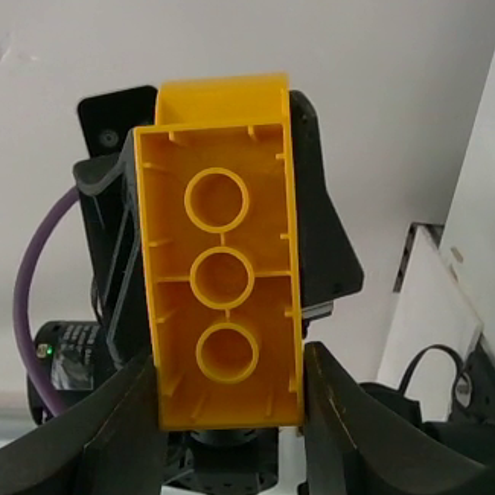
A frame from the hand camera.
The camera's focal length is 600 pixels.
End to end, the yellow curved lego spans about 7.7 cm.
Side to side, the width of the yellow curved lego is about 3.2 cm.
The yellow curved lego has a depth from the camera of 12.9 cm.
